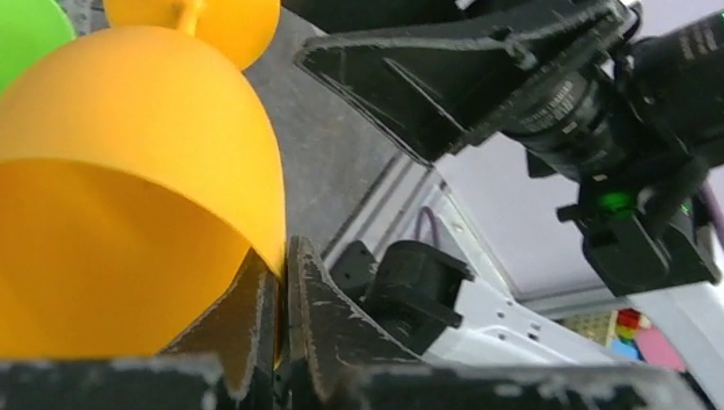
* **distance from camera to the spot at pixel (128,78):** 127 millimeters
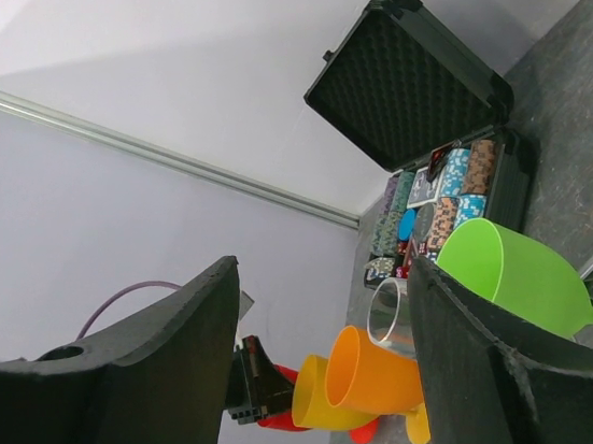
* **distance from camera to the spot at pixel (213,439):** 118 millimeters
